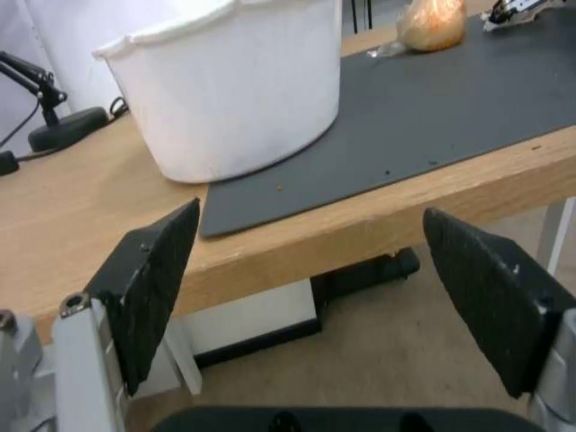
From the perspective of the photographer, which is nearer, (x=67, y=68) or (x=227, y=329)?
(x=67, y=68)

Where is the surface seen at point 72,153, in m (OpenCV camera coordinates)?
(-0.370, -0.081, 0.494)

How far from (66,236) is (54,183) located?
0.179 m

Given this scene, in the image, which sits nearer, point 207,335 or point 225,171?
point 225,171

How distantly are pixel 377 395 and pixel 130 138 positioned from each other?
0.884m

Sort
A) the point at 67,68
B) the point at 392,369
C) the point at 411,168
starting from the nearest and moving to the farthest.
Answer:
the point at 411,168 → the point at 67,68 → the point at 392,369

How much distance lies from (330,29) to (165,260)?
19.7cm

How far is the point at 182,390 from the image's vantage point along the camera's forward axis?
3.665 ft

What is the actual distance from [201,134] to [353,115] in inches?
5.81

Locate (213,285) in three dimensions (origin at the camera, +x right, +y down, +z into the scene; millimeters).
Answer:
(-47, 32, 184)

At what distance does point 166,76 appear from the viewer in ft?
0.657

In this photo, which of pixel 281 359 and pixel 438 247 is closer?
pixel 438 247

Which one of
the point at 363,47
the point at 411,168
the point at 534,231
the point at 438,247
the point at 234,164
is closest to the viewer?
the point at 438,247

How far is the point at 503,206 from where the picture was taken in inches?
6.82

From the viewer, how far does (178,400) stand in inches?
43.00

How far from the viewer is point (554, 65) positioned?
0.867 feet

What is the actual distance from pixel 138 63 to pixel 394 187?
0.603ft

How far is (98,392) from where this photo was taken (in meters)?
0.058

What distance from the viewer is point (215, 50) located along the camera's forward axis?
7.52 inches

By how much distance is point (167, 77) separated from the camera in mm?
201

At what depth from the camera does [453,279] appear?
105 mm

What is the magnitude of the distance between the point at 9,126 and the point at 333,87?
88.6 centimetres

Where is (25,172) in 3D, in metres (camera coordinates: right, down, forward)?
(-0.430, -0.054, 0.470)
